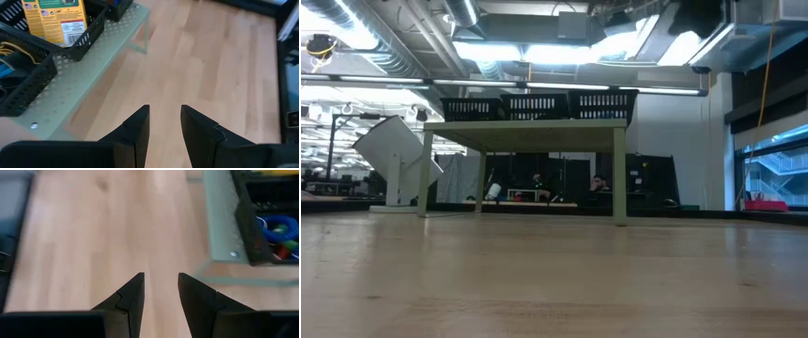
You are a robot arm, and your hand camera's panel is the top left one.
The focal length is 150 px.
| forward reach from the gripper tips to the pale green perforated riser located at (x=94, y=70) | 0.16 m |
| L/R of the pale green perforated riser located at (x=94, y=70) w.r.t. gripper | Left |
